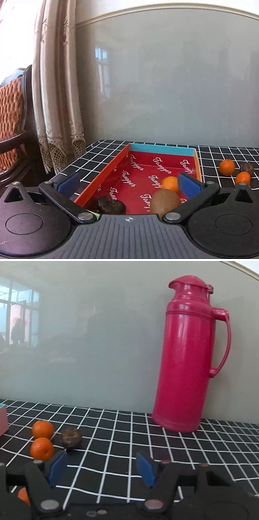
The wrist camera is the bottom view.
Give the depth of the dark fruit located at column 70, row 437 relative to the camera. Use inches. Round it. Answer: The camera is 12 in from the dark fruit located at column 70, row 437.
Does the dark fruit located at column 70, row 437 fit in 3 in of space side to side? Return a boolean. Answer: true
